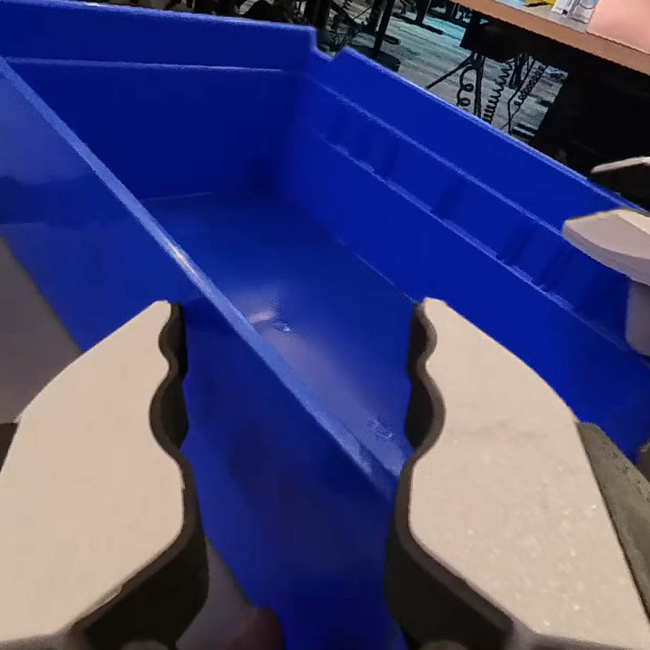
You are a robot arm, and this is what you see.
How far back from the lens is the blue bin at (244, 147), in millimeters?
366 mm

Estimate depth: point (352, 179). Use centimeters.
35.3 cm

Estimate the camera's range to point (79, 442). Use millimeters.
83 mm

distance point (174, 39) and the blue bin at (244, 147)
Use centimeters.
8.0 cm

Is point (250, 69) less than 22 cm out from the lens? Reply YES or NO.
NO

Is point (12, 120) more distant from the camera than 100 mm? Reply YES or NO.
YES

